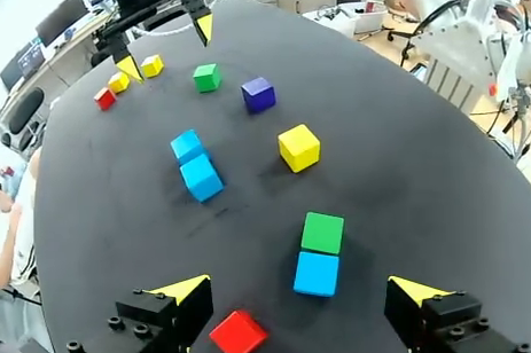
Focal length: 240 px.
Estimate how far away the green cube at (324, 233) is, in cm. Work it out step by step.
Physical size ≈ 3.1 cm
Opposite edges: (303, 229), (341, 236)
Apparent size = √((341 - 303)² + (236 - 229)²) = 39 px
Distance = focal length · physical size / apparent size = 240 · 3.1 / 39 = 19.1 cm
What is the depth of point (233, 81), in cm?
32.9
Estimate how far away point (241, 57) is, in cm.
36.2
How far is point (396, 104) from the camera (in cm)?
29.5
